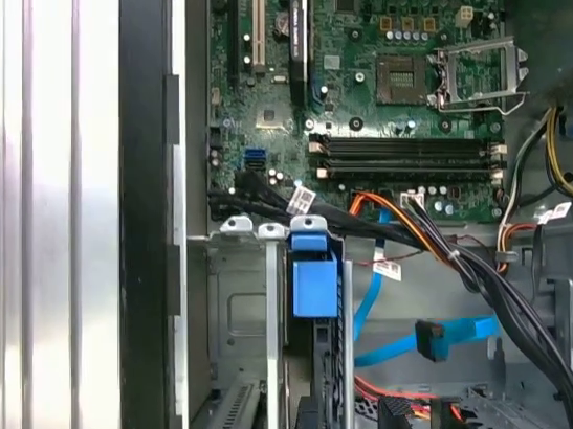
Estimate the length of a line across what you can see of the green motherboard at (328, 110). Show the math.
Real size ≈ 23.7 cm
Endpoints: (210, 110), (494, 110)
Size in pixels = 494 - 210 = 284 px
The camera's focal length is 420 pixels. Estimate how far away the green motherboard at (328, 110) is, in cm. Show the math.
Depth = focal length × real size / size in pixels = 420 × 23.7 / 284 = 35.0 cm
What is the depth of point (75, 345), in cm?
35.1
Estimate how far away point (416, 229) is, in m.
0.293
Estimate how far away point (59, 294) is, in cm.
35.0
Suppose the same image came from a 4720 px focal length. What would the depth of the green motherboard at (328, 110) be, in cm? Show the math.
Depth = focal length × real size / size in pixels = 4720 × 23.7 / 284 = 393.9 cm
